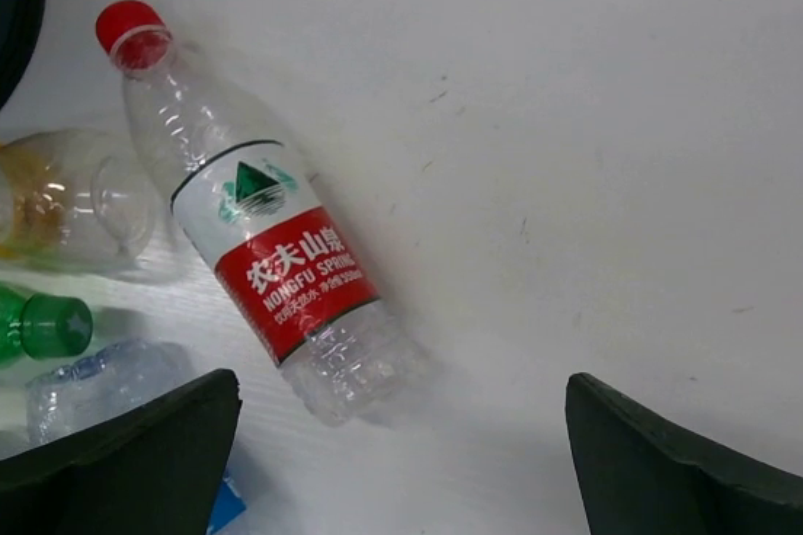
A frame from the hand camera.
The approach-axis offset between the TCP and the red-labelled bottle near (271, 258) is 9.3 centimetres.
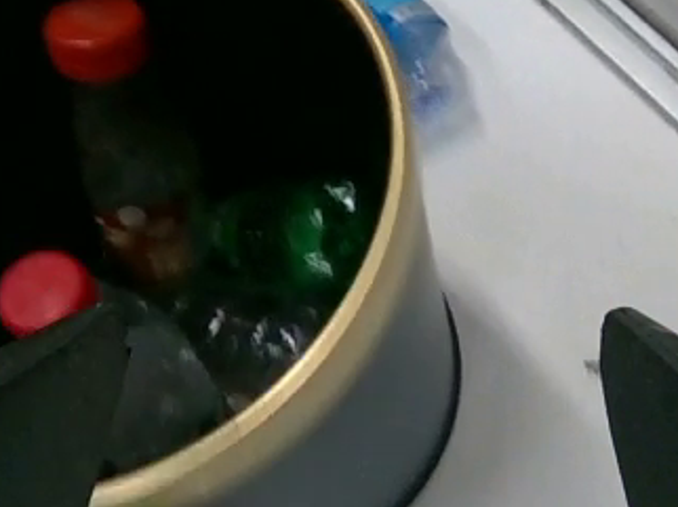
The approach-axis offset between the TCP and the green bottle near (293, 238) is 17.2 centimetres.
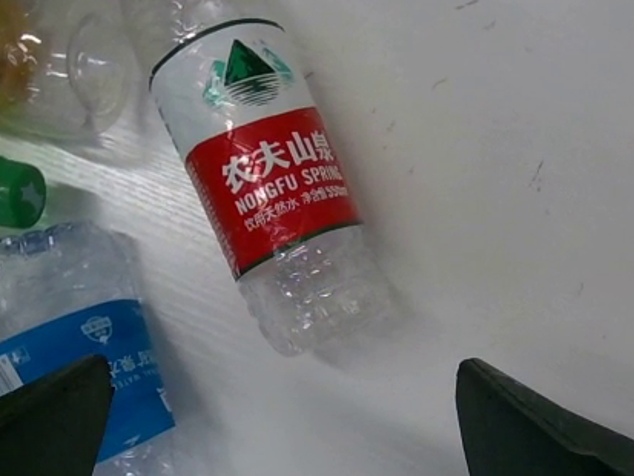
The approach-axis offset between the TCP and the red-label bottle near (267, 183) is 9.5 centimetres.
